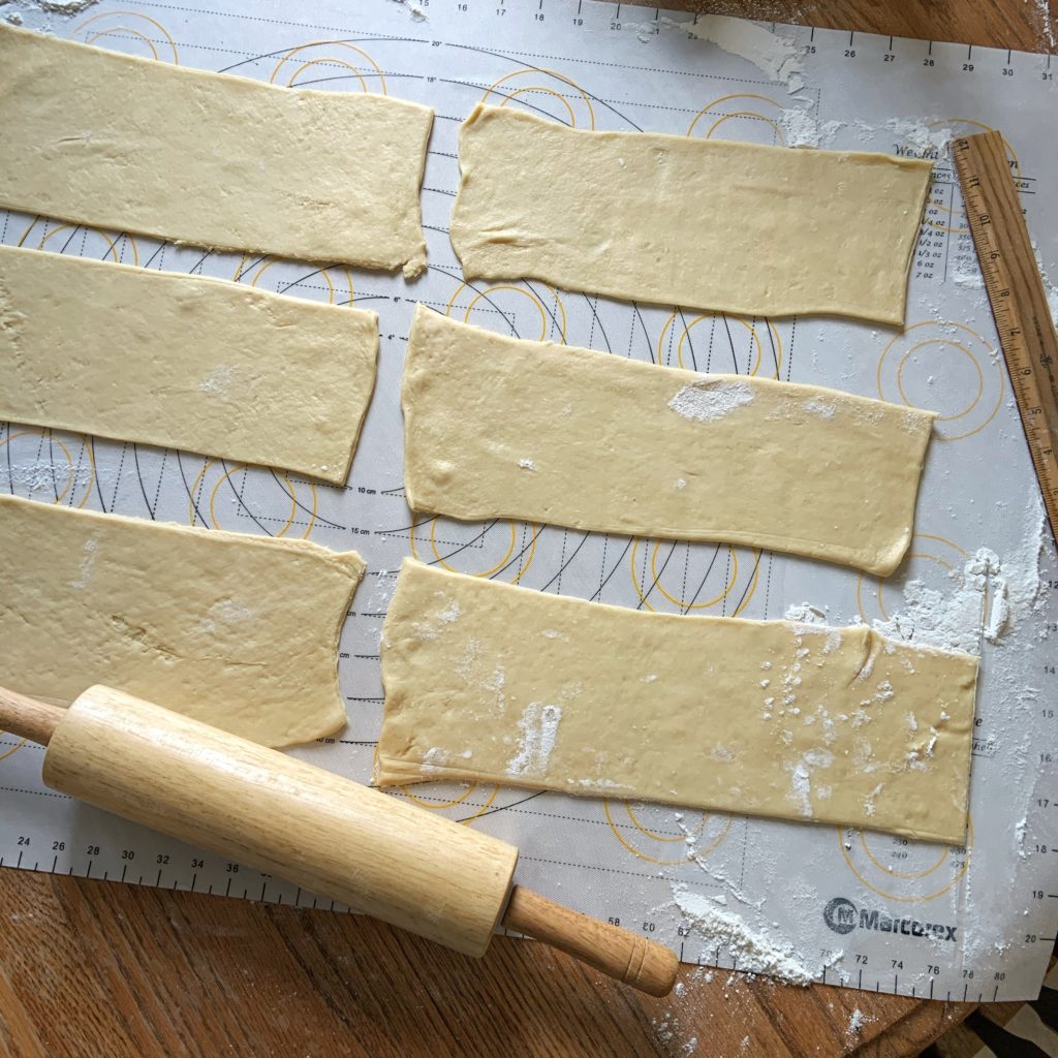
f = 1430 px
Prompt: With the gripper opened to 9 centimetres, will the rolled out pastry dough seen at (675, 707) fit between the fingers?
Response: no

